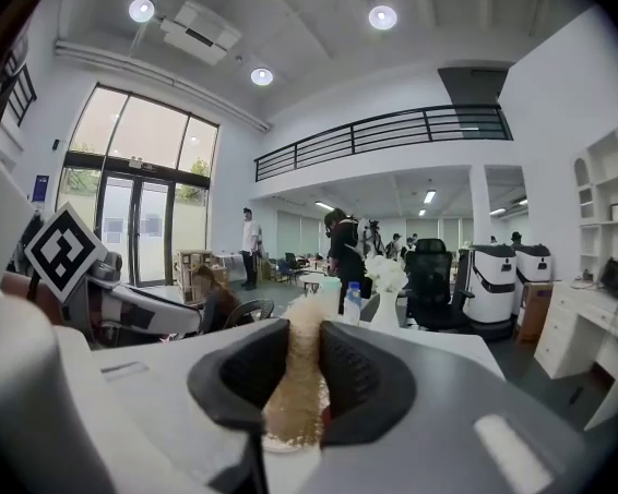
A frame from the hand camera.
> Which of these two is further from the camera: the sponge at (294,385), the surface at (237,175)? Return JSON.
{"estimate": "surface at (237,175)"}
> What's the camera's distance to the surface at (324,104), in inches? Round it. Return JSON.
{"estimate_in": 127}
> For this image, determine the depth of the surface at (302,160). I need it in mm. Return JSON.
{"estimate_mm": 3651}
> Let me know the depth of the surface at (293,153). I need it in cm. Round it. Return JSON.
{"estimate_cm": 380}
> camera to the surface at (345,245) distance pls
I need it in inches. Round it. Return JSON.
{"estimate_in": 56}
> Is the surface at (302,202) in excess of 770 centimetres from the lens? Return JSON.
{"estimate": false}
